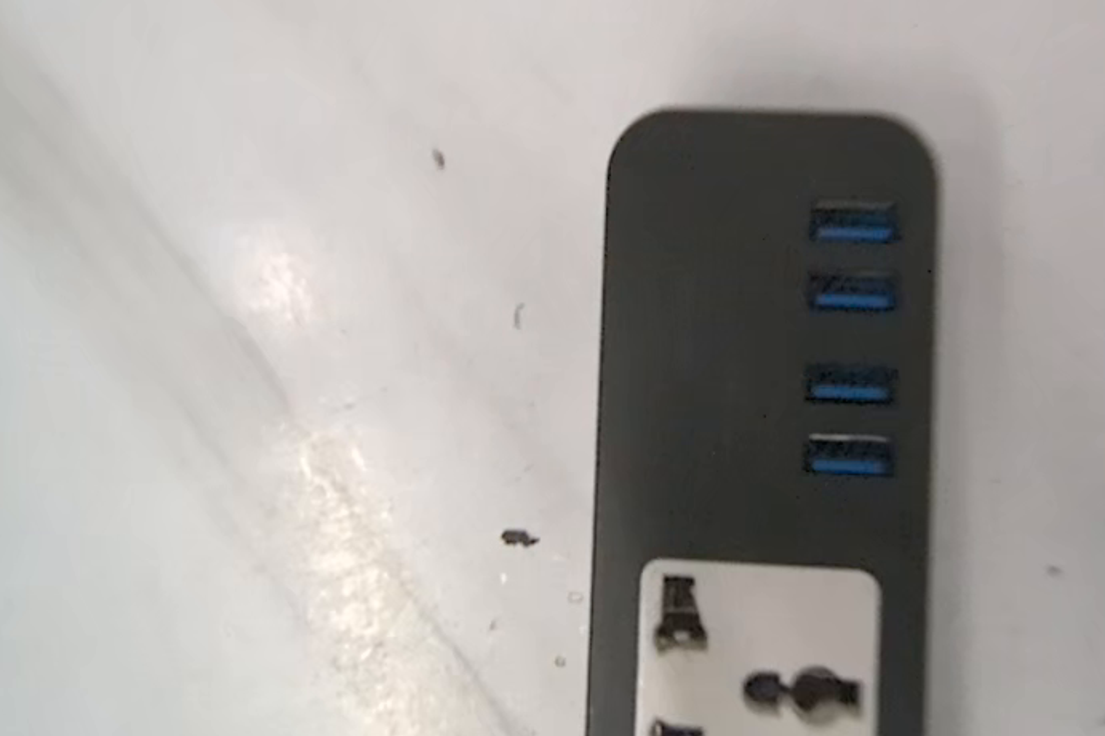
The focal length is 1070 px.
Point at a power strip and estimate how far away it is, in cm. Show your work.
Position in the image: (755, 335)
Edge pixels: (587, 665), (926, 673)
Span in the image = √((926 − 587)² + (673 − 665)²) = 339 px
True span ≈ 4.7 cm
Distance = focal length × true span ÷ span in the image = 1070 × 4.7 ÷ 339 = 14.8 cm
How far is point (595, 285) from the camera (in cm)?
17.6
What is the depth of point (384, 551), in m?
0.177
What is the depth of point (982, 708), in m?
0.170
